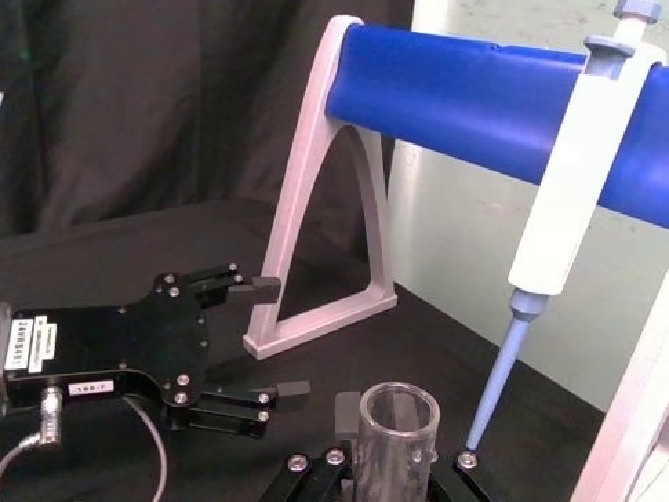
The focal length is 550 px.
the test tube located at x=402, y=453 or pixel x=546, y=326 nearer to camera The test tube located at x=402, y=453.
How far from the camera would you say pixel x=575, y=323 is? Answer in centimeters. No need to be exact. Approximately 77 centimeters.
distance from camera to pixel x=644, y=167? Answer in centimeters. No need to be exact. Approximately 25 centimeters.
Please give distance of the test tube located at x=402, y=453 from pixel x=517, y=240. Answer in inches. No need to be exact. Approximately 29 inches.
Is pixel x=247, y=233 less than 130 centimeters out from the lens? Yep.
